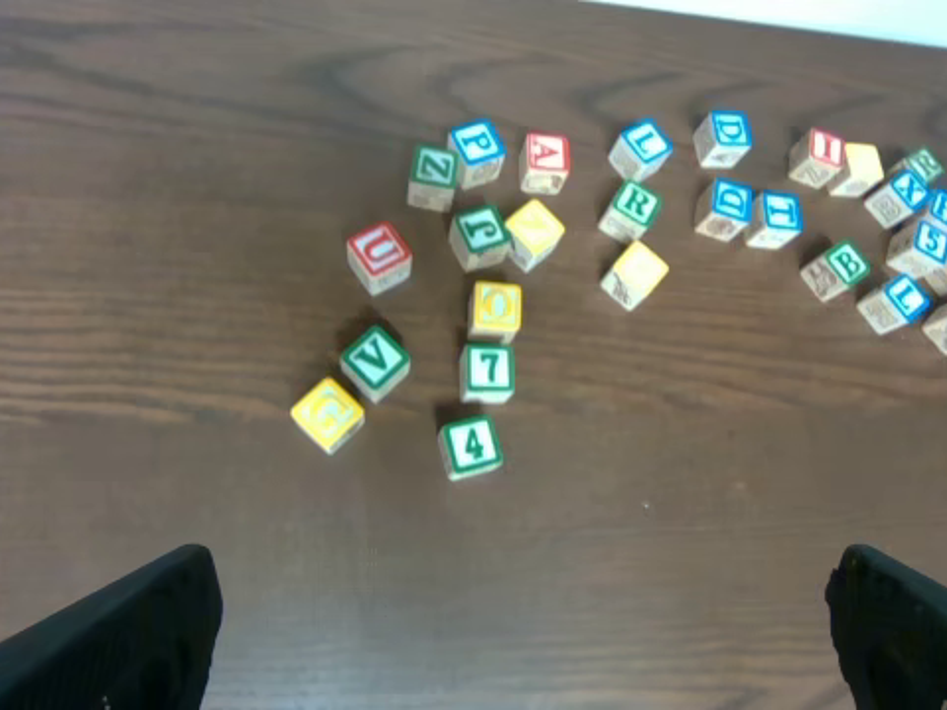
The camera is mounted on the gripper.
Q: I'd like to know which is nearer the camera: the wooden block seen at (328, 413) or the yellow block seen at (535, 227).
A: The wooden block.
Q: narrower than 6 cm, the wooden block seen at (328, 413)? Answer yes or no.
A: Yes.
